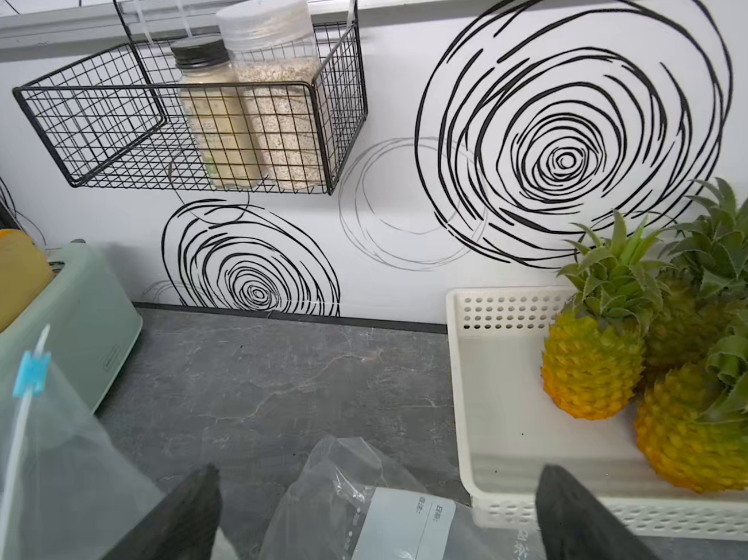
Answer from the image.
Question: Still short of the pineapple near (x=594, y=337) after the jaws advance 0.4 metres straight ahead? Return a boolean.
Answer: False

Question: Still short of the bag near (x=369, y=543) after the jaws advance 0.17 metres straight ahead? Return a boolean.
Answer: False

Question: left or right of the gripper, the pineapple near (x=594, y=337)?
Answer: That's right.

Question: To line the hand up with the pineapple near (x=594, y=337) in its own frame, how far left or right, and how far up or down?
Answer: It's 0.217 metres to the right and 0.147 metres down.

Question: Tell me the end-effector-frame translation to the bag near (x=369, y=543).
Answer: The TCP reaches the bag near (x=369, y=543) after a tool-frame translation of 0.010 metres to the left, 0.262 metres down and 0.135 metres forward.

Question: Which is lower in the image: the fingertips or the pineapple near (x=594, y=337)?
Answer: The fingertips are lower in the image.

